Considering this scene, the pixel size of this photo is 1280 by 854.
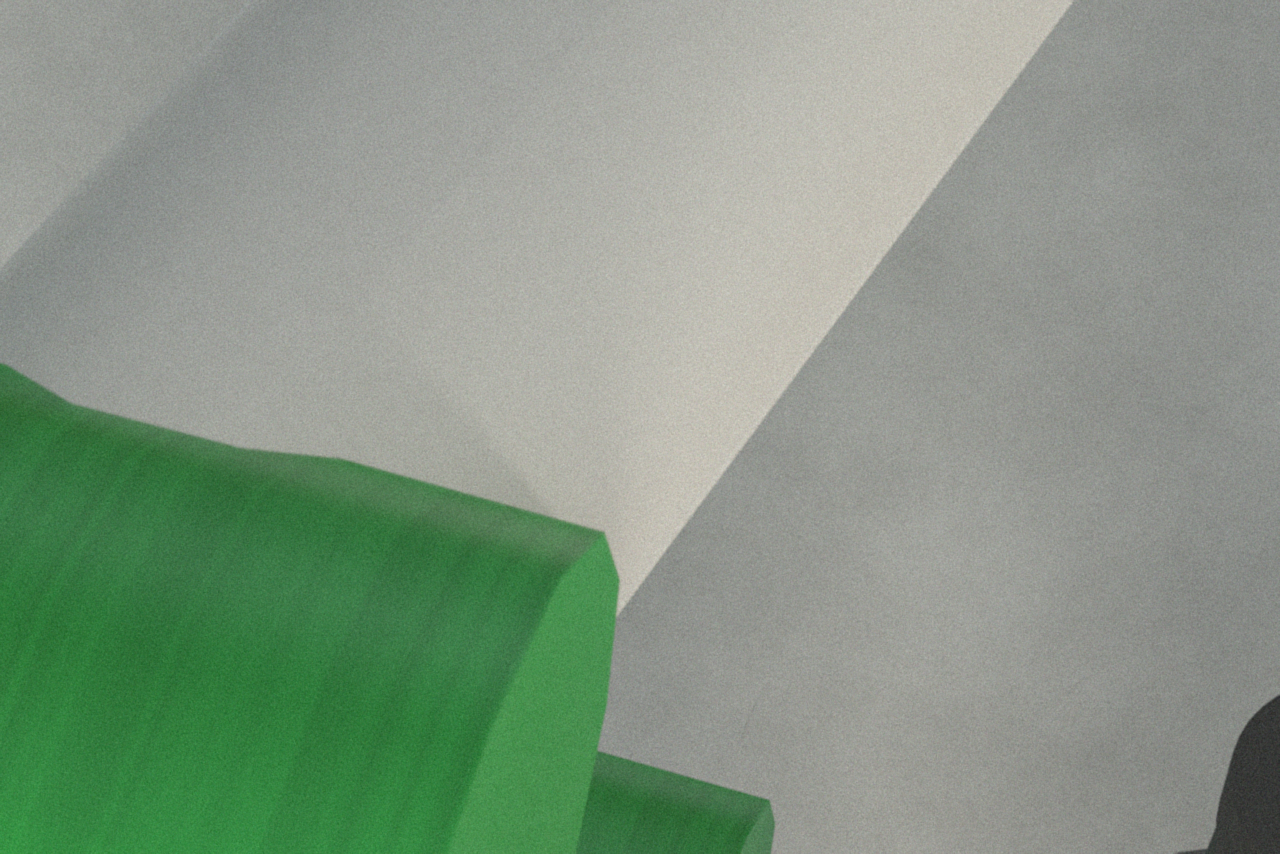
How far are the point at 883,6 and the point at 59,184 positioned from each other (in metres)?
0.499

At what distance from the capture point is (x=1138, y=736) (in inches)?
38.72

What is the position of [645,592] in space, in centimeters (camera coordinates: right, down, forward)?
(0.1, 3.4, 99.8)

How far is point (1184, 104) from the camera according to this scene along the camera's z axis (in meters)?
1.051

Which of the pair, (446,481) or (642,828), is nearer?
(446,481)

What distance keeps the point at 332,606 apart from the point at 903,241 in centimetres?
57.8

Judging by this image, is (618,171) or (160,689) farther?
(618,171)

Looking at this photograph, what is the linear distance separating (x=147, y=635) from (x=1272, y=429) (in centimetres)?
58.3

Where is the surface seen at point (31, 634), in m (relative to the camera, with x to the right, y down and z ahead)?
(-0.057, 0.020, 0.460)

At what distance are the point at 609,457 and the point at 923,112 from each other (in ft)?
0.243

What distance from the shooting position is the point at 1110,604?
0.997 meters

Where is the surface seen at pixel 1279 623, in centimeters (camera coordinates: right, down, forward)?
(13.0, 4.0, 99.5)

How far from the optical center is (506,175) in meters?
0.524

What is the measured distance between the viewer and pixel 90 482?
47.6 centimetres

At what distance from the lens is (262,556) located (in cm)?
47.1

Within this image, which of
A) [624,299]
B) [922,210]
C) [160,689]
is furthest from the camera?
[922,210]

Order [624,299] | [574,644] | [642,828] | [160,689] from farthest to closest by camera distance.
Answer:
[642,828], [624,299], [574,644], [160,689]

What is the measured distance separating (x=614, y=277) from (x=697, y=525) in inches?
18.87

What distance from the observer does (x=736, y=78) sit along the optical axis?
1.791 feet

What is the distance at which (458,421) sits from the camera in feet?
1.667

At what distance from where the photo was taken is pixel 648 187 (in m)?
0.533

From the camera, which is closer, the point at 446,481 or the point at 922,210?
the point at 446,481
